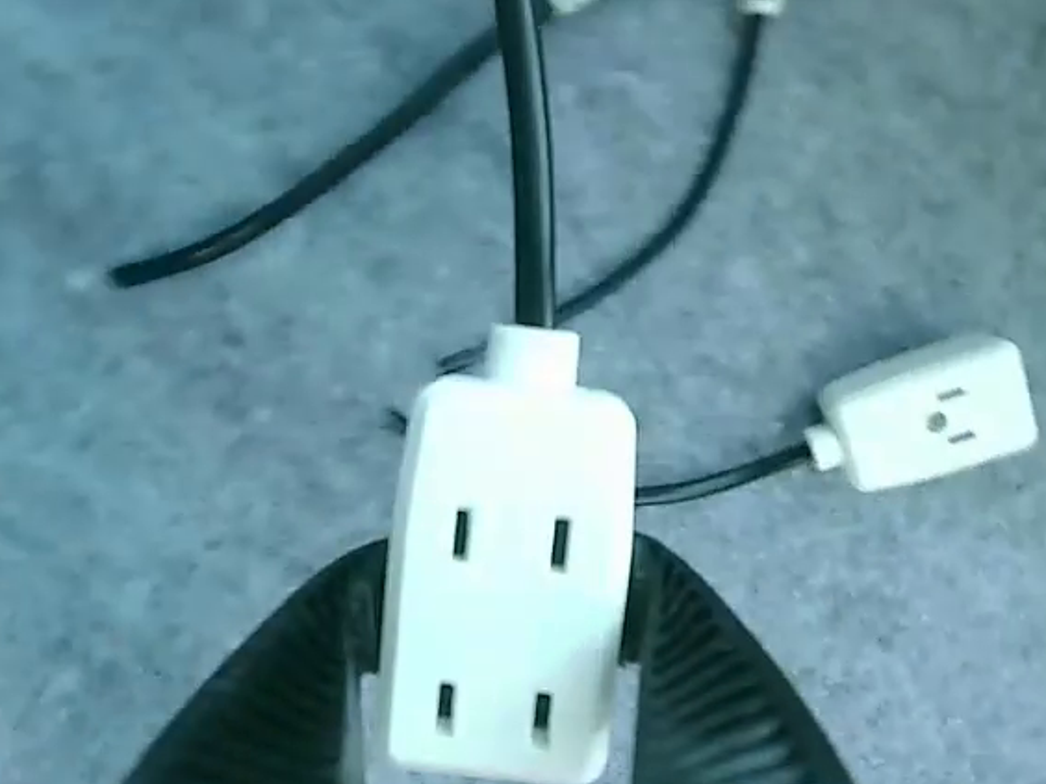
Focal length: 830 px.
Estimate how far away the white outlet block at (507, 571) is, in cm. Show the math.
Real size ~ 6.2 cm
Edge pixels: (482, 778), (537, 329)
Apparent size = sqrt((537 - 482)**2 + (778 - 329)**2) = 452 px
Distance = focal length * real size / apparent size = 830 * 6.2 / 452 = 11.4 cm
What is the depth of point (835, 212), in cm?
22.3
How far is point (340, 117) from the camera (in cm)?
20.2
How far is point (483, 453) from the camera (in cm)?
11.5
